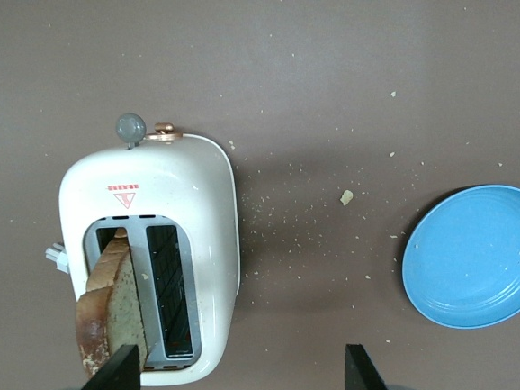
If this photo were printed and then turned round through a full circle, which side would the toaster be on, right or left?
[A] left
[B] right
A
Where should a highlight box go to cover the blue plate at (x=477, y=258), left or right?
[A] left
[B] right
B
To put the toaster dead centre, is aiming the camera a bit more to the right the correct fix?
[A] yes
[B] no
B
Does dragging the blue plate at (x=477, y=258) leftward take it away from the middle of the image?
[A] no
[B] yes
A
